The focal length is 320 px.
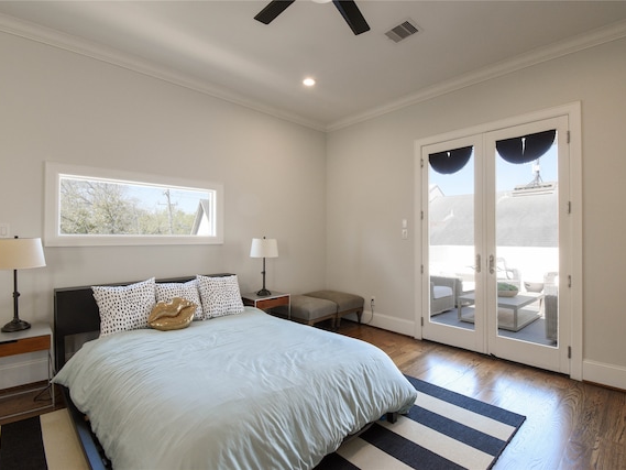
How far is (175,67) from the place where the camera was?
350 centimetres

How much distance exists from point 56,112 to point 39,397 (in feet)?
8.01

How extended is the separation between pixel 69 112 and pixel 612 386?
539cm

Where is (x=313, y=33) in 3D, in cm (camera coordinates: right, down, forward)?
(0, -180, 285)

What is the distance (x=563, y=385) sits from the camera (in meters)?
2.72

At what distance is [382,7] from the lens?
8.19 ft

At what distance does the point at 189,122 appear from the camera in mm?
3750

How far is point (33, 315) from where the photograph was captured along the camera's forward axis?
2.86 meters

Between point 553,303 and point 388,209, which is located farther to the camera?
point 388,209

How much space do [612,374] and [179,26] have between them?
4.77 m

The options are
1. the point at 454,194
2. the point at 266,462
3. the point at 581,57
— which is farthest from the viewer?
the point at 454,194

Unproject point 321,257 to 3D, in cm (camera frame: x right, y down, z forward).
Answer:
(15, 36, 519)

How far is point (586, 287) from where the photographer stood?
2802mm

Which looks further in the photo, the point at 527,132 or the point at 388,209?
the point at 388,209

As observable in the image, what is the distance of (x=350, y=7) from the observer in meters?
2.09

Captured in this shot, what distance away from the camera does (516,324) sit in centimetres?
322

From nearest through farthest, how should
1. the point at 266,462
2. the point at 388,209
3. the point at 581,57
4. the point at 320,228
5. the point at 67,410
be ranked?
the point at 266,462 → the point at 67,410 → the point at 581,57 → the point at 388,209 → the point at 320,228

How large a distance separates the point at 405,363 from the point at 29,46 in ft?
14.9

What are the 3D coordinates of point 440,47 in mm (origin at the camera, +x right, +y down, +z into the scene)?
(1224, -1789, 3014)

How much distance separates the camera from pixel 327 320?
4.72 meters

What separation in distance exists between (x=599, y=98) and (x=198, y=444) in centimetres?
392

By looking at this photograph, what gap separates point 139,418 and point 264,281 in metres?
2.63
